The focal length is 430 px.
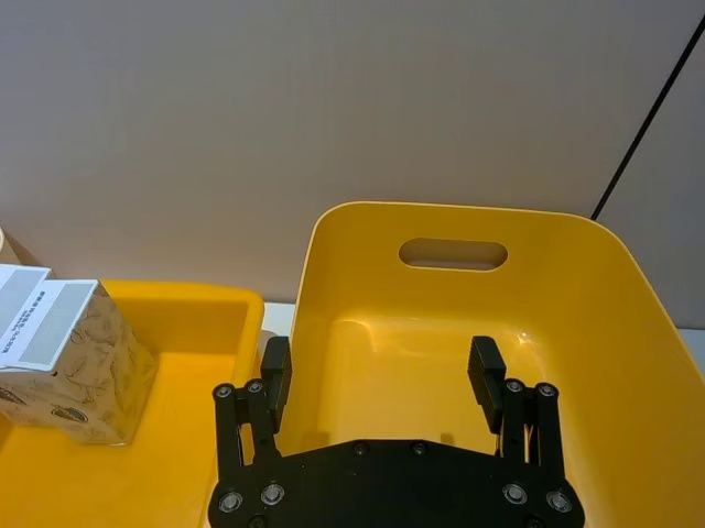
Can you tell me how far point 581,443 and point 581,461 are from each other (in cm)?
1.2

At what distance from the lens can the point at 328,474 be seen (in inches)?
4.46

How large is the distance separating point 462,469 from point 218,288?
0.223m

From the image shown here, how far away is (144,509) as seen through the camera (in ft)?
0.866

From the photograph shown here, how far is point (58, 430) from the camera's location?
11.50 inches

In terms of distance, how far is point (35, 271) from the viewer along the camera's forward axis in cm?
25.9

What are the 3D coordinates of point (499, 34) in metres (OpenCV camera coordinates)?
(0.074, -0.117, 0.218)

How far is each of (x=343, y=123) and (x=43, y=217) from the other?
0.807ft

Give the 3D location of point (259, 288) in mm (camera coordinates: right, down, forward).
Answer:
(-82, 21, 376)

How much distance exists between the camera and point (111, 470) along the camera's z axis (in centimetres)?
27.8

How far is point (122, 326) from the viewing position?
278 millimetres

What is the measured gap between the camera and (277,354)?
15.8cm

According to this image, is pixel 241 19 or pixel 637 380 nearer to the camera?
pixel 241 19

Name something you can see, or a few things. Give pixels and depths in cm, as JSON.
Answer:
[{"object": "deep yellow bin", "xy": [584, 319], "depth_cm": 31.1}]

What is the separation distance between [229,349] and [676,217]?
331 millimetres

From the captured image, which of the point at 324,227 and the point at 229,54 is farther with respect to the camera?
the point at 324,227

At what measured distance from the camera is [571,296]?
323 mm

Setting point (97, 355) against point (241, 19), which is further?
point (97, 355)
